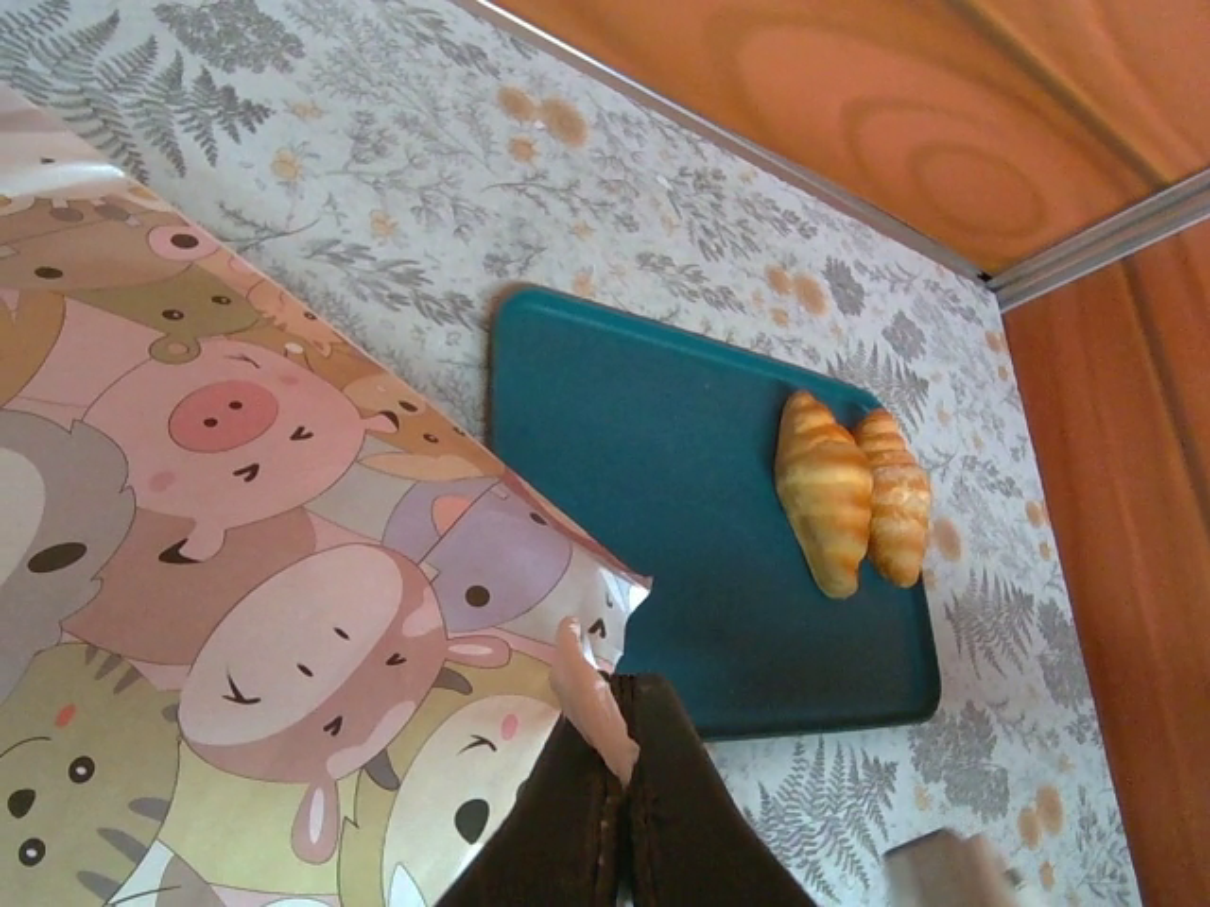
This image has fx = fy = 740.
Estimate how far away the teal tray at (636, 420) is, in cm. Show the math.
True size ≈ 28.0 cm
Edges: (660, 323), (760, 734)
Size in pixels = √((760 - 660)² + (734 - 323)²) = 423 px
Depth = focal length · true size / size in pixels = 740 · 28.0 / 423 = 49.0 cm
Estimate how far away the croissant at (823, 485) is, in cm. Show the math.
True size ≈ 13.4 cm
Edges: (823, 405), (823, 590)
Size in pixels = 590 - 405 = 185 px
Depth = focal length · true size / size in pixels = 740 · 13.4 / 185 = 53.6 cm
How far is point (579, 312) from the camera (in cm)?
48.3
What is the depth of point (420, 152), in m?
0.458
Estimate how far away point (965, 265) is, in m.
0.866
